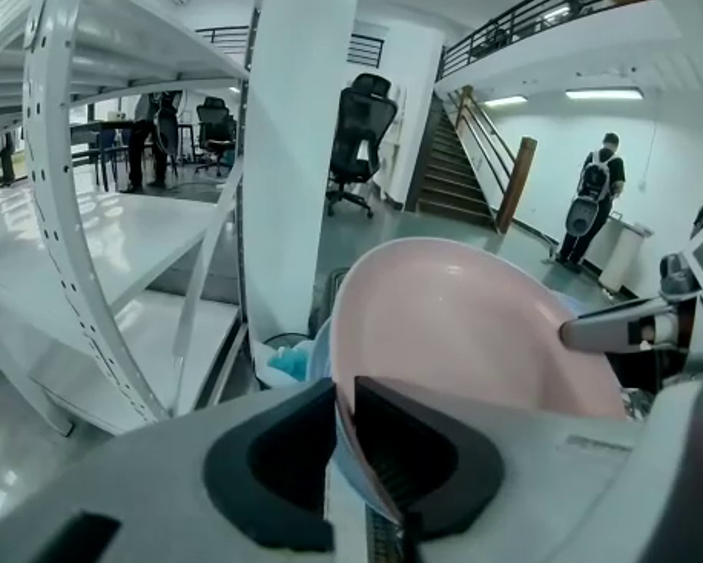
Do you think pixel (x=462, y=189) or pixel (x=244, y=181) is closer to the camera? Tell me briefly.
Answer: Measured from the camera, the closer of pixel (x=462, y=189) and pixel (x=244, y=181) is pixel (x=244, y=181).
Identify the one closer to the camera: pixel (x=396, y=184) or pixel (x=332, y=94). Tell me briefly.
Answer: Between pixel (x=396, y=184) and pixel (x=332, y=94), the one more in the foreground is pixel (x=332, y=94).
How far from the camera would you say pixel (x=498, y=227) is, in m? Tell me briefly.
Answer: Along the camera's viewing axis, pixel (x=498, y=227) is 2.71m out.
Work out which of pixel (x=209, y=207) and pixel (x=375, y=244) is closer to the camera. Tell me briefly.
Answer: Checking pixel (x=209, y=207) against pixel (x=375, y=244), the one with less depth is pixel (x=209, y=207).
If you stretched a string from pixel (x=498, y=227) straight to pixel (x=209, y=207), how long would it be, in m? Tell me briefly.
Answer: The distance from pixel (x=498, y=227) to pixel (x=209, y=207) is 3.17m.
